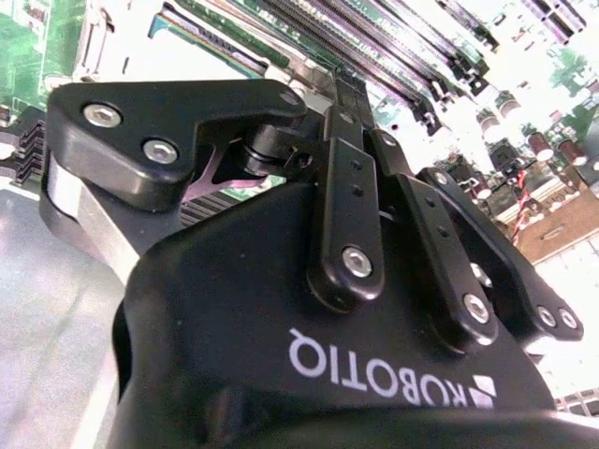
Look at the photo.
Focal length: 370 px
Of pixel (x=126, y=250) and pixel (x=40, y=357), the more remote from the camera is pixel (x=40, y=357).
Of pixel (x=495, y=229) and pixel (x=517, y=46), the more remote from the camera is pixel (x=517, y=46).
Of pixel (x=594, y=85) and pixel (x=314, y=251), the more remote from the camera is pixel (x=594, y=85).
Measured point to point, pixel (x=314, y=251) and pixel (x=517, y=46) are 123 millimeters apart.
